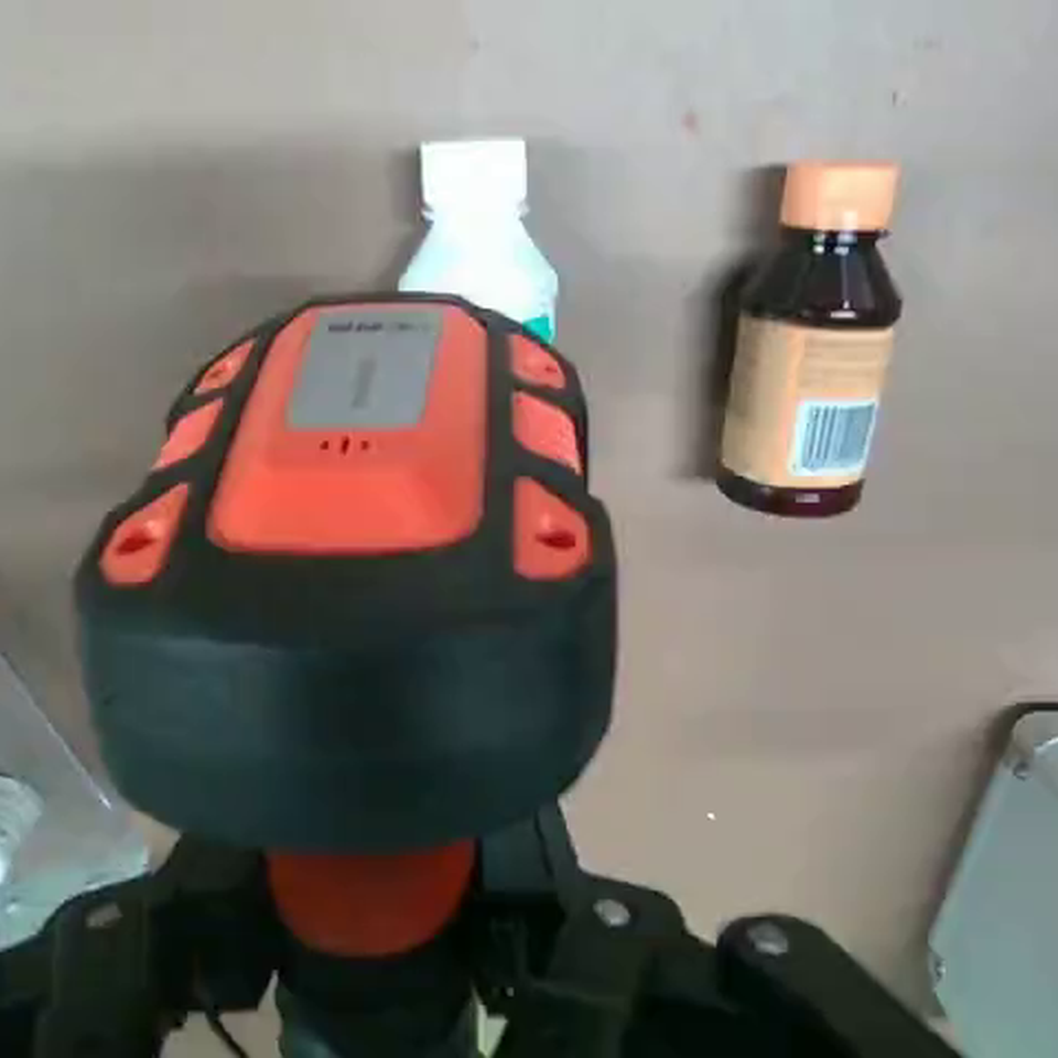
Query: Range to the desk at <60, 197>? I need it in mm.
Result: 256 millimetres
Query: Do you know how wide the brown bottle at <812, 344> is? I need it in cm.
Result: 4.0 centimetres
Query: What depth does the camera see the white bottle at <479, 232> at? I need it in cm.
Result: 22.7 centimetres
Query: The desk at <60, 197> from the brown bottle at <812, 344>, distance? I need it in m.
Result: 0.224 metres
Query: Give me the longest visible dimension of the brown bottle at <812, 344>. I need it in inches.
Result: 3.8 inches
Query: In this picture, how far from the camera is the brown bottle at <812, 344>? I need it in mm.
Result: 235 millimetres
